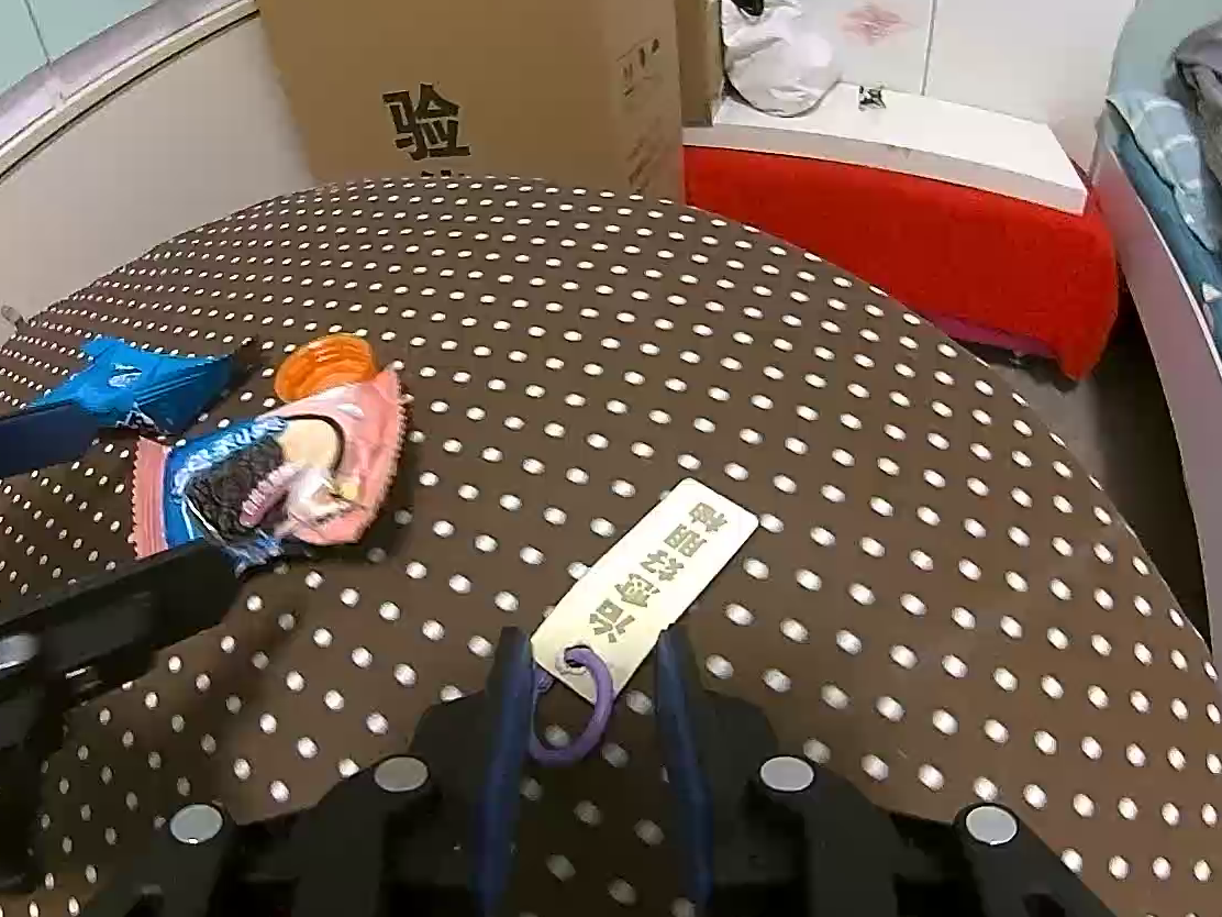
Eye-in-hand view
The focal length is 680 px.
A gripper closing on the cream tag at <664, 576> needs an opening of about 0.021 metres.
